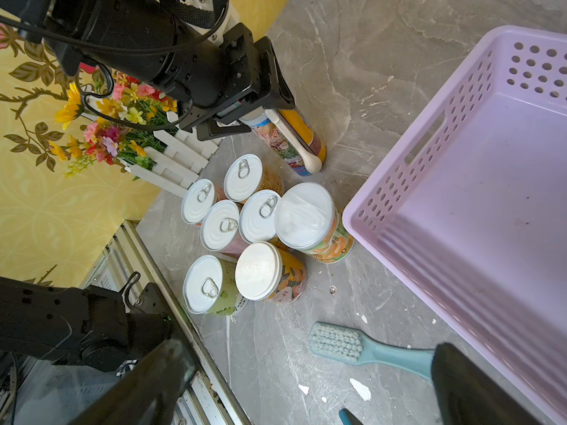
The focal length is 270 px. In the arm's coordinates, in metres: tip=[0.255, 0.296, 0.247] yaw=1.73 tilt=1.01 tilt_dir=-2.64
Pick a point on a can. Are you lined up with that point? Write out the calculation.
Can: at (298, 138)
Spot straight below the gripper: (406, 352)
Error right in the picture ~ -0.088 m
Error up in the picture ~ 0.238 m
Picture right, in the arm's axes = (cos(yaw), sin(yaw)) = (cos(1.73), sin(1.73)) = (-0.159, 0.987)
Picture up, in the arm's axes = (-sin(yaw), cos(yaw)) = (-0.987, -0.159)
Move = error right * picture right + error up * picture up = -0.088 * (-0.159, 0.987) + 0.238 * (-0.987, -0.159) = (-0.221, -0.125) m
Goal = tip + move = (0.255, 0.296) + (-0.221, -0.125) = (0.034, 0.171) m
Distance to move = sqrt((-0.221)**2 + (-0.125)**2) = 0.254 m
Lined up (within 0.02 m)? 0.254 >= 0.02, so no
